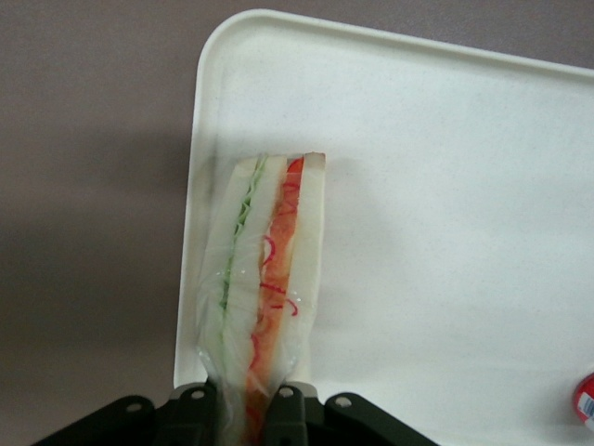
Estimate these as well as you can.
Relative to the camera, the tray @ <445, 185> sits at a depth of 21 centimeters.
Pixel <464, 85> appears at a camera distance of 19 centimeters.
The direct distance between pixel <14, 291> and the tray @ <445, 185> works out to 29 centimeters.
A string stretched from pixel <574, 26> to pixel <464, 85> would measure 6 centimeters.
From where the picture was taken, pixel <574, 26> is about 19 centimeters away.
